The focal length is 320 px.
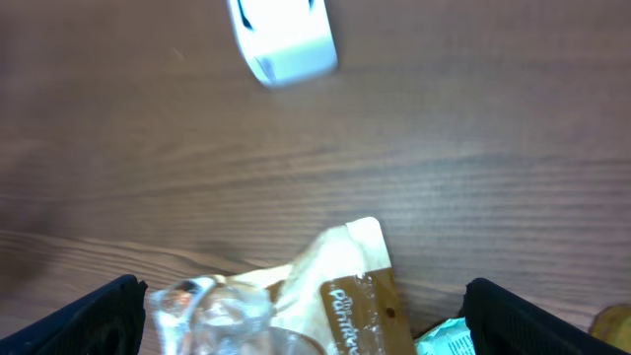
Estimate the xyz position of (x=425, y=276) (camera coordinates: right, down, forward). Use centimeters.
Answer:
(9.8, 8.8, 27.8)

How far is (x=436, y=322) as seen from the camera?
0.876 ft

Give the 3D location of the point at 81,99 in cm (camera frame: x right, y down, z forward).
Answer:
(-31.3, -10.4, 42.8)

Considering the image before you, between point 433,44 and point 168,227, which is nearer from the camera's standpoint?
point 433,44

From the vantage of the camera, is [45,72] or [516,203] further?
[45,72]

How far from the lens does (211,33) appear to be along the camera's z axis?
40.0cm

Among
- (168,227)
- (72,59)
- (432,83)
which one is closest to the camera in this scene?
(432,83)

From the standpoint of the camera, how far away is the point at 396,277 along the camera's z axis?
283 mm

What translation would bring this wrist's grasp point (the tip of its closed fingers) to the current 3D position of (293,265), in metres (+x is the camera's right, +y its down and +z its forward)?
(-0.018, 0.051, 0.211)

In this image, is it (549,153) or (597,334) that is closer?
(597,334)

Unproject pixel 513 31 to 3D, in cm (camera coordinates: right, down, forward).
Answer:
(19.5, -14.1, 30.9)

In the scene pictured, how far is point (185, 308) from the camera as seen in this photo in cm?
28.6

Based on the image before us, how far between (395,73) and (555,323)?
0.975 ft

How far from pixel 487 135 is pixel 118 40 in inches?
18.74

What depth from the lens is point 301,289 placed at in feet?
0.876

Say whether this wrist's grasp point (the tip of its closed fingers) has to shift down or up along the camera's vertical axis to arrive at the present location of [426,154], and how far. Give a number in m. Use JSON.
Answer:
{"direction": "up", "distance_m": 0.055}

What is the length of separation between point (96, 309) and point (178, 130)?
33.2 cm

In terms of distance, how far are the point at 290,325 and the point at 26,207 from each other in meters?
0.389

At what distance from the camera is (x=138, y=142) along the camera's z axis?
38.7 cm

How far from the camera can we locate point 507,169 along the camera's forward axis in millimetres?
282

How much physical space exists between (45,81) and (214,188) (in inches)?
13.01

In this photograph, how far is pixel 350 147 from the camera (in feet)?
1.054

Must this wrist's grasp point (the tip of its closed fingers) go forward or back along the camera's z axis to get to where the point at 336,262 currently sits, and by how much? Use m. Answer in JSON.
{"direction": "forward", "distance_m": 0.171}

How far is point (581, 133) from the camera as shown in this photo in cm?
27.4

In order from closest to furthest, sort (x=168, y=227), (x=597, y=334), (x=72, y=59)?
(x=597, y=334) → (x=168, y=227) → (x=72, y=59)

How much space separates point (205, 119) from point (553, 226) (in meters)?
0.358

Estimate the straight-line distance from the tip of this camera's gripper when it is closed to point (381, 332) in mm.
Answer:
181
